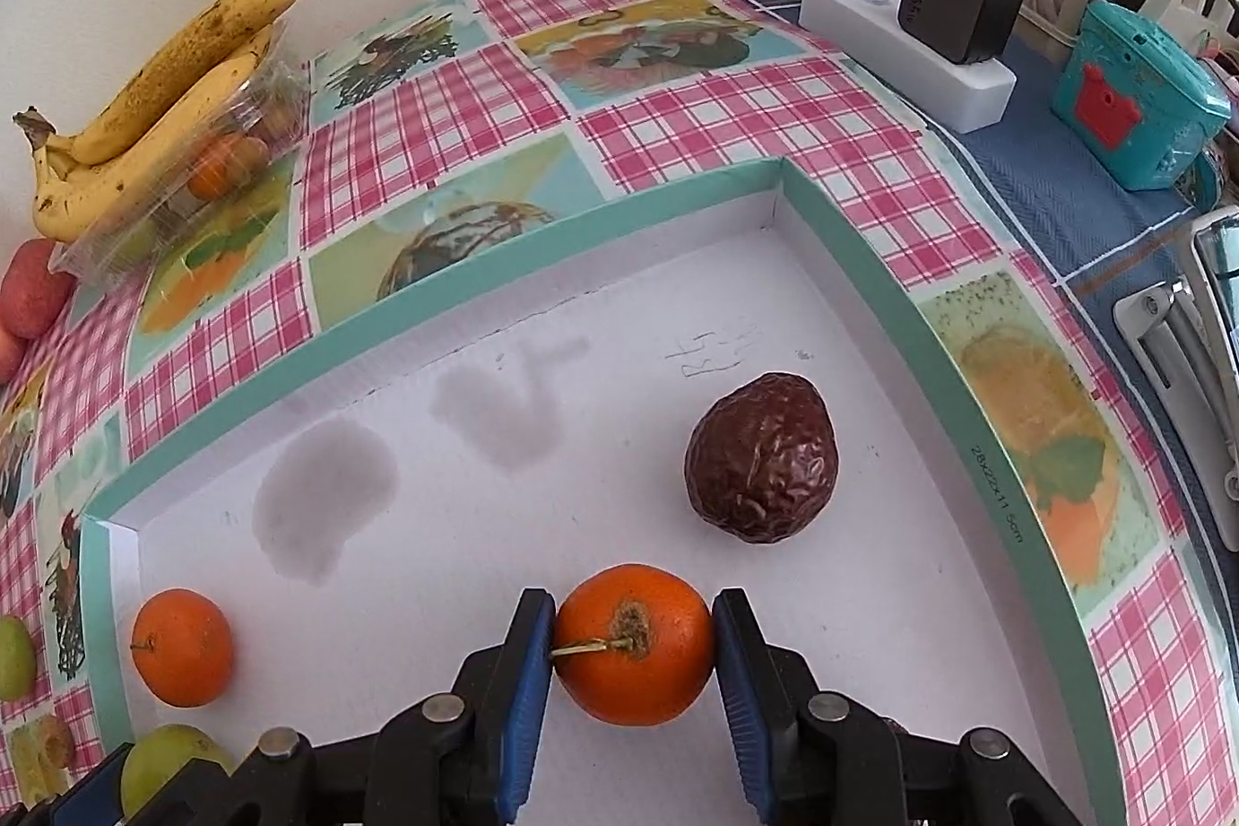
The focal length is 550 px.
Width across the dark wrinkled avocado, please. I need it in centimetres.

3.7 centimetres.

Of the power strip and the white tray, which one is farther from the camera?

The power strip.

